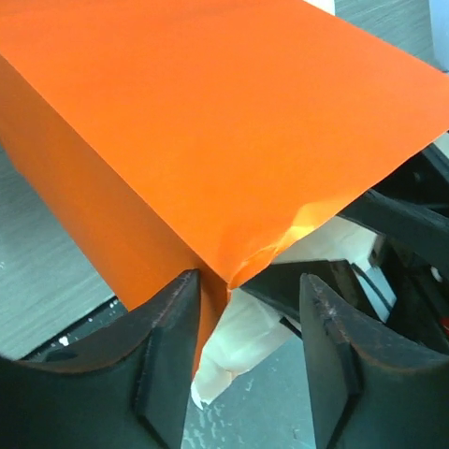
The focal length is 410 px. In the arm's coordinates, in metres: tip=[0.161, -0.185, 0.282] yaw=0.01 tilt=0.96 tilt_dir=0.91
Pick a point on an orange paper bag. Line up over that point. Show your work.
Orange paper bag: at (198, 119)
Where the gripper would land: (45, 206)
Offset right in the picture ≈ 0.012 m
Offset up in the picture ≈ 0.060 m
Picture right, in the arm's axes = (cos(yaw), sin(yaw)) = (cos(0.01), sin(0.01)) = (1.000, 0.010)
Picture up, in the arm's axes = (-sin(yaw), cos(yaw)) = (-0.010, 1.000)
Move = offset right × picture right + offset up × picture up = 0.012 × (1.000, 0.010) + 0.060 × (-0.010, 1.000) = (0.011, 0.060) m
Target = tip + move = (0.161, -0.185) + (0.011, 0.060) = (0.172, -0.125) m
Distance to move = √(0.011² + 0.060²) = 0.061 m
Lined up before the move (within 0.02 m)? 0.061 ≥ 0.02, so no
